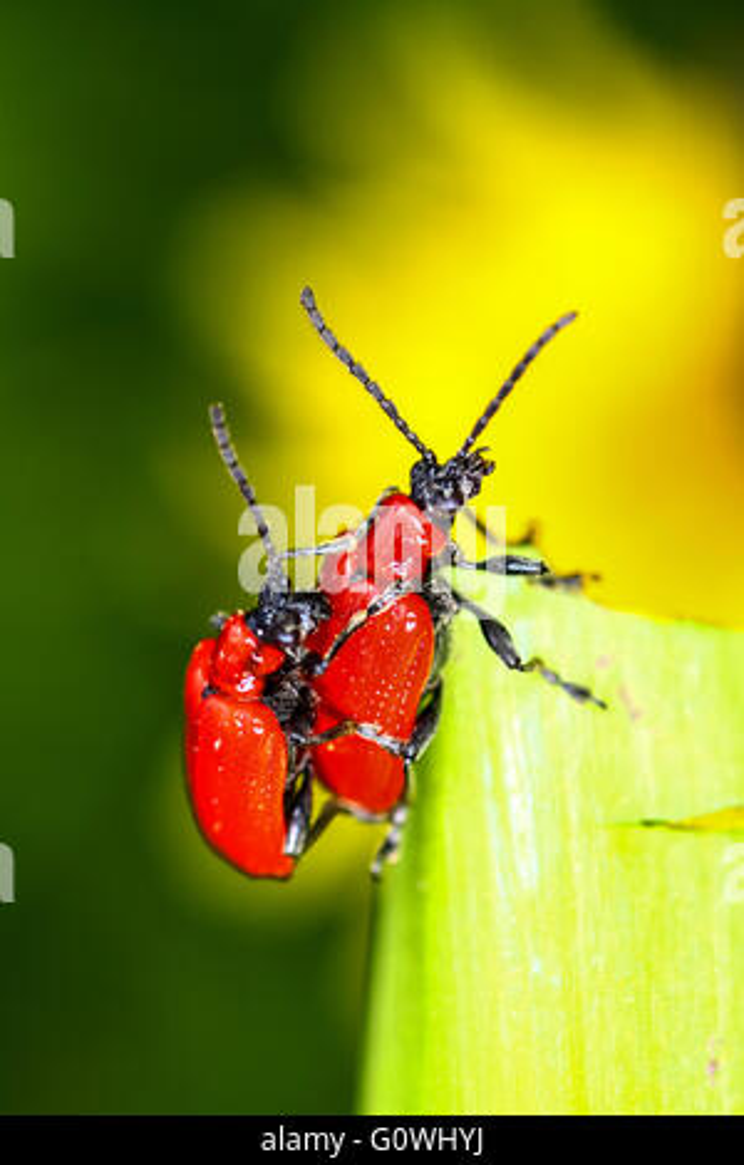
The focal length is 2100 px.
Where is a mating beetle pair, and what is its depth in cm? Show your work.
Pixel: (341, 660)
Edges: (236, 863), (564, 318)
Size in pixels = sqrt((564 - 236)^2 + (863 - 318)^2) = 636 px
Actual size: about 1.3 cm
Depth = focal length * actual size / size in pixels = 2100 * 1.3 / 636 = 4.3 cm
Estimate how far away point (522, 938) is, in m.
0.033
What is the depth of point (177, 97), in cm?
5.1
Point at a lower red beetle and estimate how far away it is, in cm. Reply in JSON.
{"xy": [251, 717], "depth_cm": 4.4}
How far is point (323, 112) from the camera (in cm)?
5.3
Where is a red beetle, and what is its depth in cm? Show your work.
Pixel: (405, 611)
Edges: (385, 853), (549, 328)
Size in pixels = sqrt((549 - 385)^2 + (853 - 328)^2) = 550 px
Actual size: about 1.1 cm
Depth = focal length * actual size / size in pixels = 2100 * 1.1 / 550 = 4.2 cm
